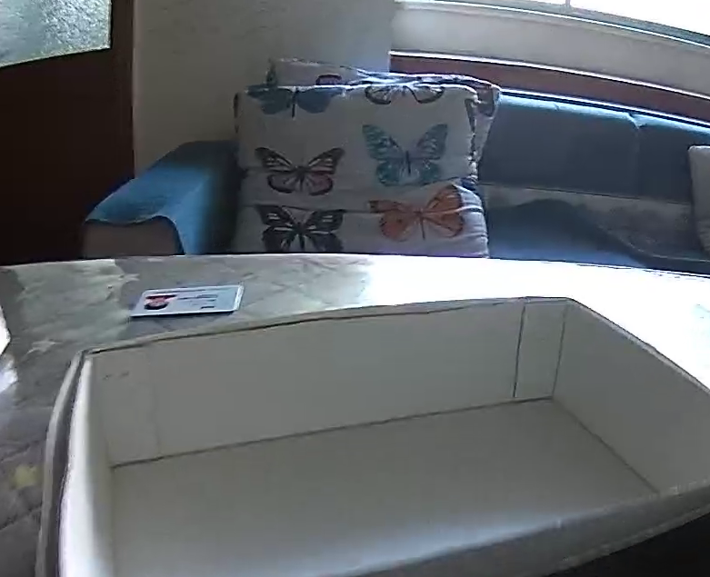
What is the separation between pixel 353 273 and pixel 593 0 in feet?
7.875

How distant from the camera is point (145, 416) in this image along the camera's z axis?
0.332 metres

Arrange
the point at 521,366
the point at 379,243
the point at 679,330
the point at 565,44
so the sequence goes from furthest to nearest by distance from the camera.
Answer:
the point at 565,44, the point at 379,243, the point at 679,330, the point at 521,366

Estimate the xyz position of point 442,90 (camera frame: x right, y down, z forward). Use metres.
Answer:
(0.198, -0.503, 1.644)

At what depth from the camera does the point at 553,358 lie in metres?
0.395

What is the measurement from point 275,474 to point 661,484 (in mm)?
198

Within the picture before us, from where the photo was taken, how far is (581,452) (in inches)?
13.81

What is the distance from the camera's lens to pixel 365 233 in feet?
5.261

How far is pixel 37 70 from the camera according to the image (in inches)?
83.42

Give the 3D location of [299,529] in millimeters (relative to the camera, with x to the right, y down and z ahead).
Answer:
(-27, 106, 289)

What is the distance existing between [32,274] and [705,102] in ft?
7.510

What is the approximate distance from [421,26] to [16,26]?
1.509m

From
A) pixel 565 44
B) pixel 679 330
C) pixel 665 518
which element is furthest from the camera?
pixel 565 44

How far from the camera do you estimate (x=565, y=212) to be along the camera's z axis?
186.0cm

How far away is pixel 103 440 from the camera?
12.74 inches

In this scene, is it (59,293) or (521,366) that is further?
(59,293)

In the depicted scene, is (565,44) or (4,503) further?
(565,44)

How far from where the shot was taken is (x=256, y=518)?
297 mm

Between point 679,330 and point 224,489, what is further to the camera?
point 679,330

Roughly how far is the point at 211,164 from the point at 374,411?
1.373 meters

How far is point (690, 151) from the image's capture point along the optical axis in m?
1.838

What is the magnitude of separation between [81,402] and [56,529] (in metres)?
0.093

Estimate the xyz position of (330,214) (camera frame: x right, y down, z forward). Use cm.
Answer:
(-6.1, -17.8, 162.2)
